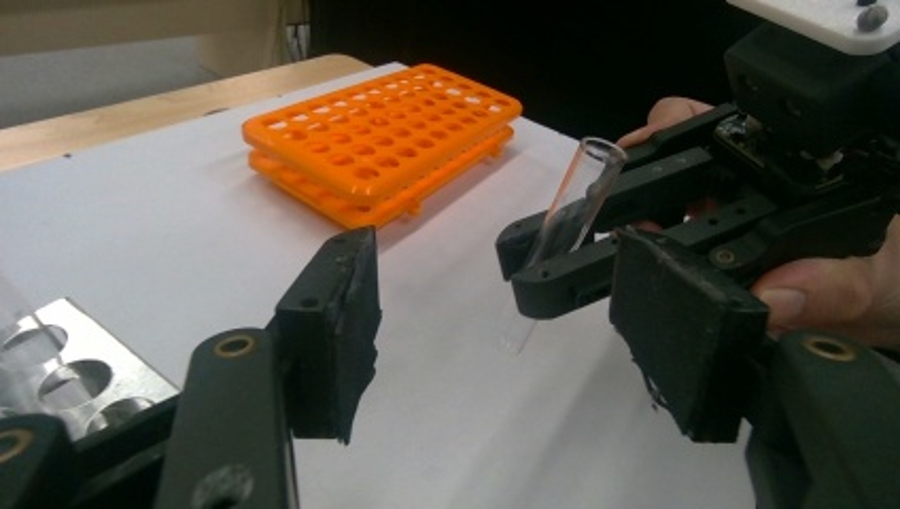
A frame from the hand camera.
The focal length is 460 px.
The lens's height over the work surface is 21.6 centimetres.
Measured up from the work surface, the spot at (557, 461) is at 0.0 centimetres.
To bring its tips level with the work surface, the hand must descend 14.5 centimetres.
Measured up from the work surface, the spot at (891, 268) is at 13.3 centimetres.
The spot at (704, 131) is 15.1 centimetres above the work surface.
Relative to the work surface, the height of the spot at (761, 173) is 15.3 centimetres.
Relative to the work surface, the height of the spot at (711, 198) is 13.3 centimetres.
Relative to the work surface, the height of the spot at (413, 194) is 2.2 centimetres.
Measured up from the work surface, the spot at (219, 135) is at 0.0 centimetres.
